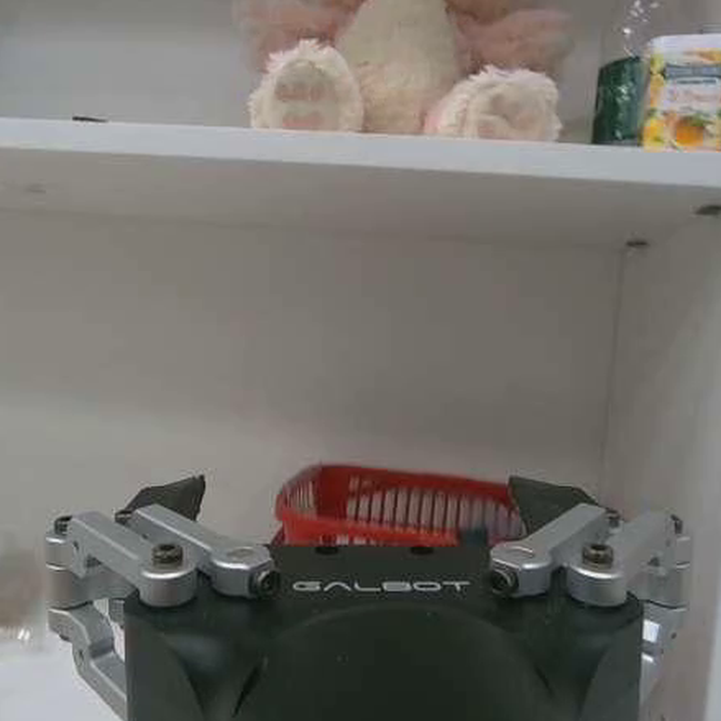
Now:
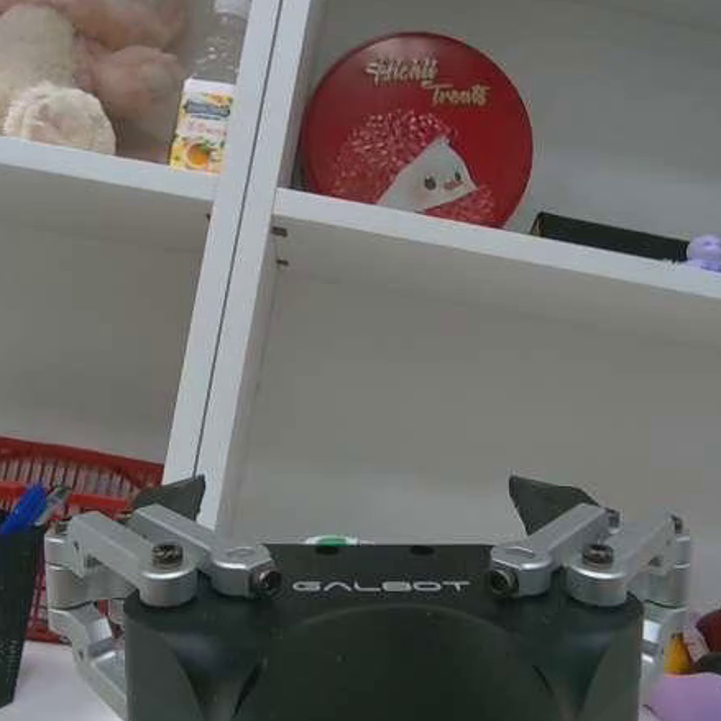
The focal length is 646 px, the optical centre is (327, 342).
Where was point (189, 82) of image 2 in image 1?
[661, 42]
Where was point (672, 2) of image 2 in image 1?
out of view
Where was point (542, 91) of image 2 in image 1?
out of view
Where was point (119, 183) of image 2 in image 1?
[635, 179]
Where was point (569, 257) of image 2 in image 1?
out of view
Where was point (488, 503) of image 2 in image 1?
out of view
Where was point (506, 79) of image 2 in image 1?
out of view
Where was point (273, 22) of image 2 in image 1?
out of view
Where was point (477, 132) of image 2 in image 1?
out of view
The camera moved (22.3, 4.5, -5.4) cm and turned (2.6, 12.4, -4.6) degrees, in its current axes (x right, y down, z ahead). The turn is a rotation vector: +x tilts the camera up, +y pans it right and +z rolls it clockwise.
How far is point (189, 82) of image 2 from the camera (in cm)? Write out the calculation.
In image 1: (661, 42)
Lens distortion: small
Without the rotation = (661, 42) rotated by (-2.6, -12.4, 4.6) degrees = (514, 120)
Disparity in x = 514 - 189 = 325 px
Pixels from centre = 514 - 327 = 187 px
Depth = (focal length · move right - pixels from centre · move ahead) / disparity = (646 · 22.3 - 187 · (-5.4)) / 325 = (14405.8 - (-1009.8)) / 325 = 15415.6 / 325 = 47.4 cm
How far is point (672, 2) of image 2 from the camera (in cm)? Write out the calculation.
In image 1: out of view, so can't triangulate
Depth ≈ 65.4 cm
